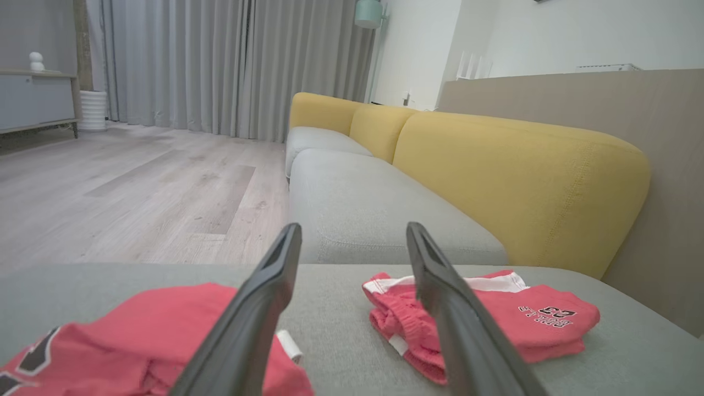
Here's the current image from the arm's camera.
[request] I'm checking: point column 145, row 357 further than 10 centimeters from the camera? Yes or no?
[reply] yes
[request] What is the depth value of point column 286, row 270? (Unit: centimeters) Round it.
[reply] 8 centimeters
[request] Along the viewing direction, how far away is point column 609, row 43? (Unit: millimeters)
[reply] 1072 millimeters
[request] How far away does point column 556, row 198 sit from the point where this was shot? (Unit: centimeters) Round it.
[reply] 67 centimeters
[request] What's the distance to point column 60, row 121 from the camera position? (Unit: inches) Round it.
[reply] 75 inches
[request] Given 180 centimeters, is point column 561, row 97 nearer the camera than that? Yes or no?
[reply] yes
